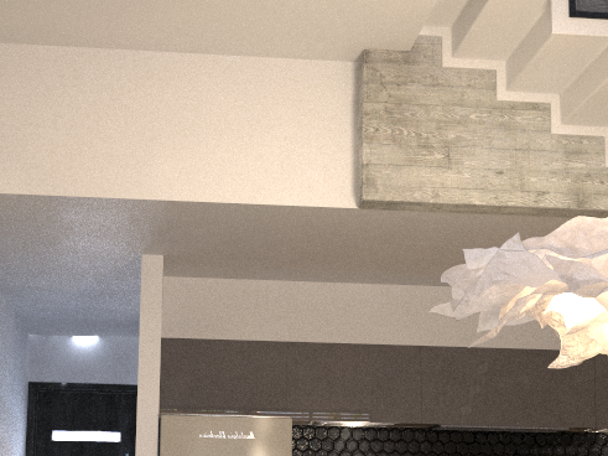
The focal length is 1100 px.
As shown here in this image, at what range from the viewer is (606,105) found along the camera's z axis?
5.74m

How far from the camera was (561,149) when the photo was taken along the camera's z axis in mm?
5989

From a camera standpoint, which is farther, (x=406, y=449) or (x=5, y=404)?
(x=5, y=404)

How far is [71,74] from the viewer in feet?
19.4

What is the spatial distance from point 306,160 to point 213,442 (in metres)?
1.90

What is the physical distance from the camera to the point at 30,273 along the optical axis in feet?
24.8

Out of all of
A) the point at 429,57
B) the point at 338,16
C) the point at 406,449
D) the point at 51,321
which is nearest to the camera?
the point at 338,16

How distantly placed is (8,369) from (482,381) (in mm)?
3808

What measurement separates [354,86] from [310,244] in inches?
42.5

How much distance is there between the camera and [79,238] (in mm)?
6613

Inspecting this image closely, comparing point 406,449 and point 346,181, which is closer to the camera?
point 346,181

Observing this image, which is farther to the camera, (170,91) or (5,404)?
(5,404)

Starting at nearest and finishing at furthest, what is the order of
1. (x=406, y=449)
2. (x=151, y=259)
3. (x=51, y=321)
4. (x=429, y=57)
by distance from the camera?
(x=429, y=57) → (x=151, y=259) → (x=406, y=449) → (x=51, y=321)

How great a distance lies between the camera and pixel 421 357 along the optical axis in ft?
24.1

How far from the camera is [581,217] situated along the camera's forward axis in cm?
314

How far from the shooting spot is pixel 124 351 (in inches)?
401

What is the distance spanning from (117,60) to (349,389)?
2669 millimetres

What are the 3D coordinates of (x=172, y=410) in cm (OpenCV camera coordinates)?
(-86, 119, 704)

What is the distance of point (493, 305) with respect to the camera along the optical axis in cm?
360

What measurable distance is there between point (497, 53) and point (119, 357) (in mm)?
5441

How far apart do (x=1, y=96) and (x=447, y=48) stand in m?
2.37

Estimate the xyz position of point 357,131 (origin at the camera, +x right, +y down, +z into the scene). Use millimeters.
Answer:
(285, -511, 6058)

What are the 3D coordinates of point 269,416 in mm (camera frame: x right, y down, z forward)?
(-215, 1174, 6758)
